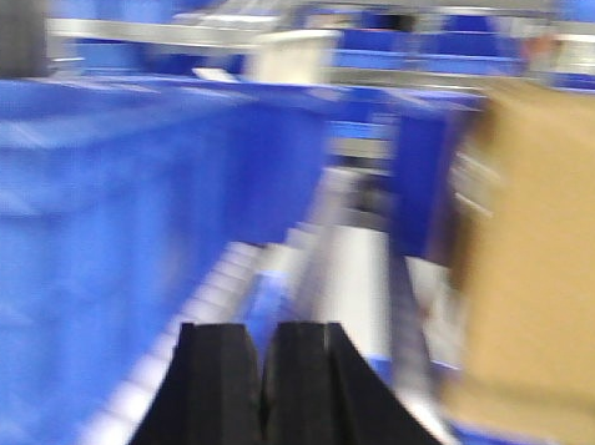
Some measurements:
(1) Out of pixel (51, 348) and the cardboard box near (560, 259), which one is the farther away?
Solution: The cardboard box near (560, 259)
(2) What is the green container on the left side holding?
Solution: The container on the left is blue, not green, and its contents can't be seen.
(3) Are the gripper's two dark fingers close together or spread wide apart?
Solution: The two dark fingers are close together, with almost no gap between them.
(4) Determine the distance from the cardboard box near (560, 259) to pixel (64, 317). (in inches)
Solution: 9.6 inches
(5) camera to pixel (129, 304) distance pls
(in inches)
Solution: 14.1 inches
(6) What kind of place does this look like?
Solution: A storage or warehouse area
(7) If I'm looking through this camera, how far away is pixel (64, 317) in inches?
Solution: 11.1 inches
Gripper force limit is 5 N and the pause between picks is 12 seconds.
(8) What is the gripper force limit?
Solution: 5 N
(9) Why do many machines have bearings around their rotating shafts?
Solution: Bearings support the shaft and reduce friction so that it can turn smoothly.
